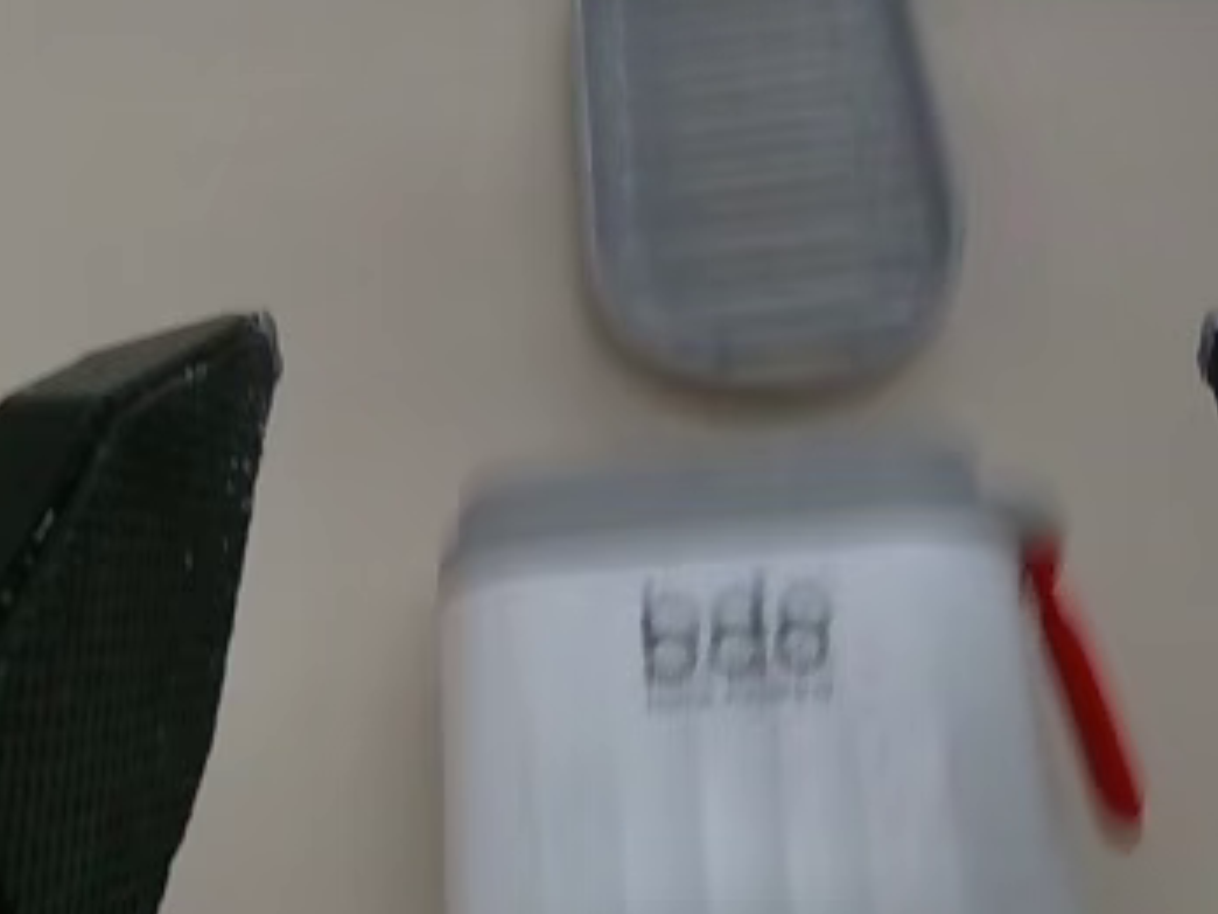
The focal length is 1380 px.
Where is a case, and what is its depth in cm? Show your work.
Pixel: (729, 775)
Opposite edges: (444, 791), (1056, 774)
Size in pixels = sqrt((1056 - 444)**2 + (791 - 774)**2) = 612 px
Actual size ~ 5.5 cm
Depth = focal length * actual size / size in pixels = 1380 * 5.5 / 612 = 12.4 cm
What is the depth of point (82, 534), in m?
0.068
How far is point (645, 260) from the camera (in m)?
0.190
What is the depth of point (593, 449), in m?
0.173
